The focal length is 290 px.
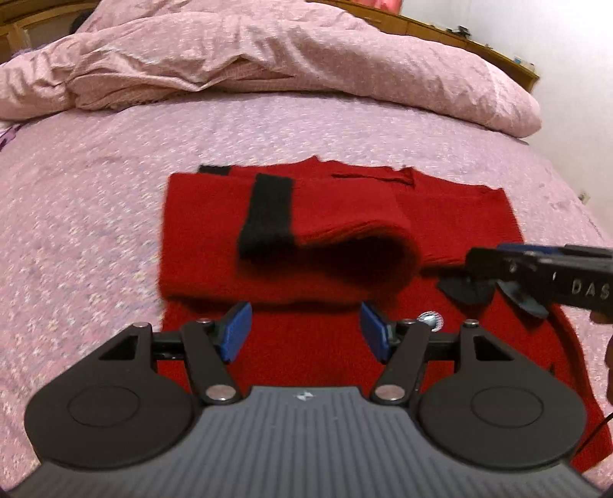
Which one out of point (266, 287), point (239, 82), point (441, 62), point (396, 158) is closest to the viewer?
point (266, 287)

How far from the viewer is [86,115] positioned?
429mm

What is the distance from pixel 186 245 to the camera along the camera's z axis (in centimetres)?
21.1

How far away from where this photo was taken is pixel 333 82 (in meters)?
0.557

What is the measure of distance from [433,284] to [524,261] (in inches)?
4.87

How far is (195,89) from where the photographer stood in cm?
47.7

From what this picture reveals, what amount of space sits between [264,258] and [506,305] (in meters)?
0.253

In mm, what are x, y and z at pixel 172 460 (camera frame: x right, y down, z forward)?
(-24, 40, 37)

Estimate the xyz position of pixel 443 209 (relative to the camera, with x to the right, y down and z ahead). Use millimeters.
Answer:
(162, -37, 312)

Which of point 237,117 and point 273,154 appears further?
point 237,117

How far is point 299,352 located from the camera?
7.52 inches

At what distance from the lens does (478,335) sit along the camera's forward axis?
82mm

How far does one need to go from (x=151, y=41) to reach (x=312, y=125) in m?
0.397

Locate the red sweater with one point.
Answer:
[344, 237]

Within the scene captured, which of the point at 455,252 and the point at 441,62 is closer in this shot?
the point at 455,252

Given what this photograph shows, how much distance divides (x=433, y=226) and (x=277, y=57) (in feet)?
1.474

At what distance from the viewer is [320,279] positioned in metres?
0.212

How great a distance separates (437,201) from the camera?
31.9 cm
